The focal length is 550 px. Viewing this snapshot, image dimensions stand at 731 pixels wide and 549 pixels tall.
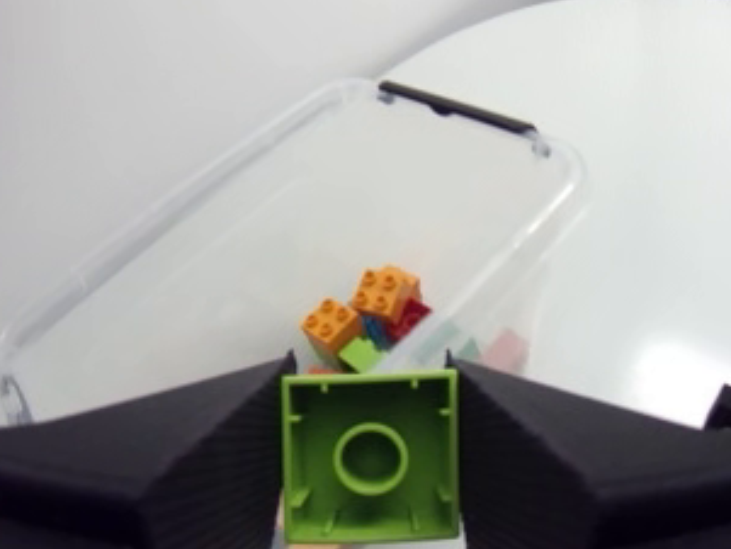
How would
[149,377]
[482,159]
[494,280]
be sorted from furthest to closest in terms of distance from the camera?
1. [149,377]
2. [482,159]
3. [494,280]

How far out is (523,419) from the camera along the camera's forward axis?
0.066 meters

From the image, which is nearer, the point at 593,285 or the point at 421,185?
the point at 421,185

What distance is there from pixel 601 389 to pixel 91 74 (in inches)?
20.29

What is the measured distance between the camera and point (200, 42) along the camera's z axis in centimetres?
52.4

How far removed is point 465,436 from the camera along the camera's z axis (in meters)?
0.089

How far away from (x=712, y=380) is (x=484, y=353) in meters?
0.188

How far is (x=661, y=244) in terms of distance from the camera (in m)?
0.408

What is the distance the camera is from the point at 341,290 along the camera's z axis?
406 millimetres

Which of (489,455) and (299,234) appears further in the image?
(299,234)

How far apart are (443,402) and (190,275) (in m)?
0.254

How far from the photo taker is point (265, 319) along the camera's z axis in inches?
14.54

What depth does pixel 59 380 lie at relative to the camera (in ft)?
0.925

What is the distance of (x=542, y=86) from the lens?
60.3 cm

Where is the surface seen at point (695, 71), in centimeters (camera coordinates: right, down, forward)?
(40.7, -24.0, 55.4)

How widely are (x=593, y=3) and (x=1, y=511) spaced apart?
2.986ft

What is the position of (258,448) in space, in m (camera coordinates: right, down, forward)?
(-0.016, 0.026, 0.079)

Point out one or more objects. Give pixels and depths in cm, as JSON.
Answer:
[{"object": "lime brick", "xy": [370, 467], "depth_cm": 9.5}]
